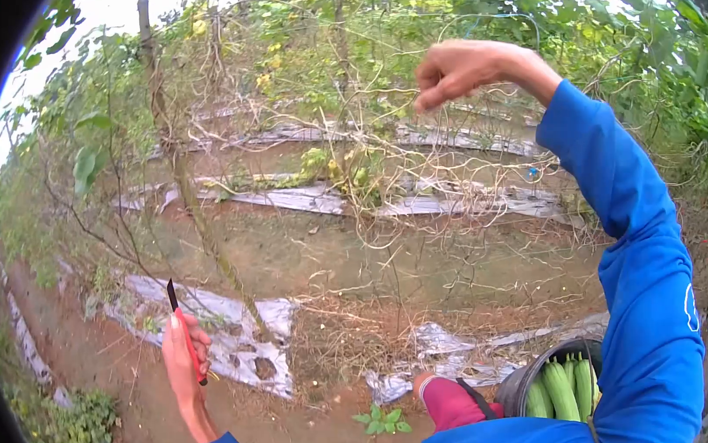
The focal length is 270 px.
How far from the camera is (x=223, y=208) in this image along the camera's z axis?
2337mm

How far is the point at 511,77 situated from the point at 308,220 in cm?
210.1

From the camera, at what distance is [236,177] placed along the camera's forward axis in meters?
2.351

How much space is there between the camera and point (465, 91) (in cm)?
24.7

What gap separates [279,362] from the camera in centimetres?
127.3

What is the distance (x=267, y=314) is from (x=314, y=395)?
547 millimetres

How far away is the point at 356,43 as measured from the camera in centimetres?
154.8

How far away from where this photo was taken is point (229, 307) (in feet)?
4.875

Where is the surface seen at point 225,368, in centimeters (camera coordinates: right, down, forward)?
(-76.2, 80.6, 123.2)

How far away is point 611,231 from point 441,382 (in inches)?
25.99

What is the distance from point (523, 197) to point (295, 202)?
7.310 feet

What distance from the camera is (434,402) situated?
0.587m

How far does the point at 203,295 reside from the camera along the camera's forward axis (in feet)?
5.378

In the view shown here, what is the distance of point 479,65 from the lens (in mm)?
221

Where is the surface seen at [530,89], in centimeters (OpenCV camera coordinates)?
(17.5, -14.2, 20.7)

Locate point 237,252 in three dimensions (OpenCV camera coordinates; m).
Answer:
(-0.971, 0.233, 2.055)

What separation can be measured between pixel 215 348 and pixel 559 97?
1.707 metres
